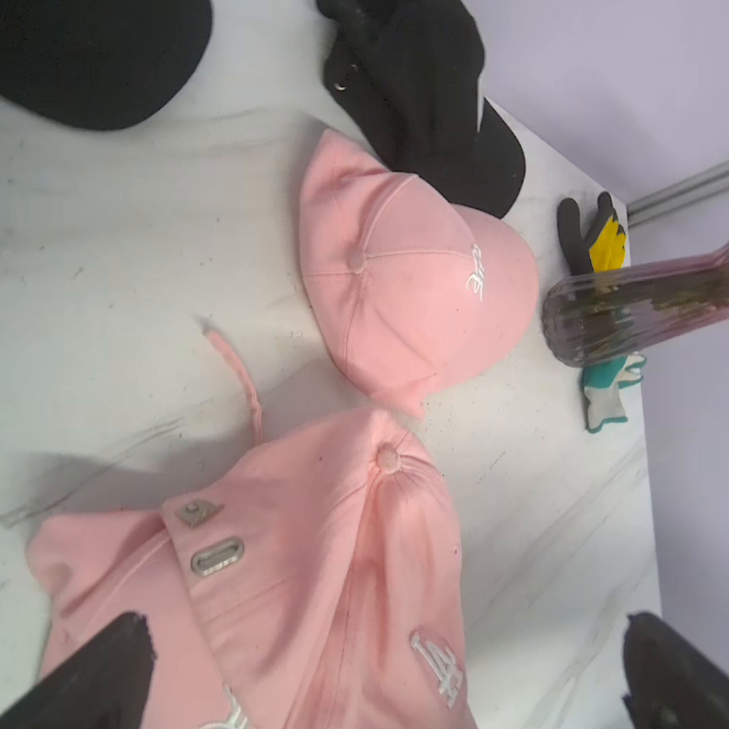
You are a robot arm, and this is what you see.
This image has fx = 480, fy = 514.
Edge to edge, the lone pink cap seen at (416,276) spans 153mm.
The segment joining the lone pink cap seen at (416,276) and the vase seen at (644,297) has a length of 287mm.
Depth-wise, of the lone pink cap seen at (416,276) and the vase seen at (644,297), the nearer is the lone pink cap.
